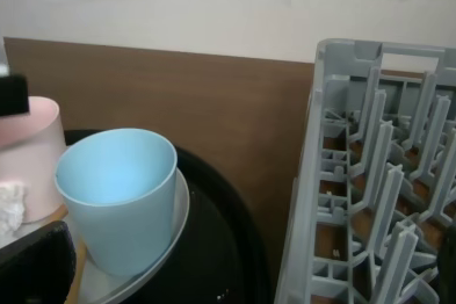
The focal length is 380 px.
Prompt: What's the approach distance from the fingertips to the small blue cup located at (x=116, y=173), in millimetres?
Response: 160

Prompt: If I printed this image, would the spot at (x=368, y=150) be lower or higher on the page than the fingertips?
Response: higher

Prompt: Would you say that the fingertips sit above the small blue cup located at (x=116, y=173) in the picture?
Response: no

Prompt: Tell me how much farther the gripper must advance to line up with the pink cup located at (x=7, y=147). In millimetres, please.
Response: 152

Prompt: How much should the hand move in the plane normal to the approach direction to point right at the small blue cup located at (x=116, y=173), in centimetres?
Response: 10.0 to the left; 9.1 down

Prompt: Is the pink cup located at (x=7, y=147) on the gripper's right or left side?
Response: left

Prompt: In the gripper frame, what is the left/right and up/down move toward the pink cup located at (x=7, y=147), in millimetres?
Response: 171 to the left; 65 down

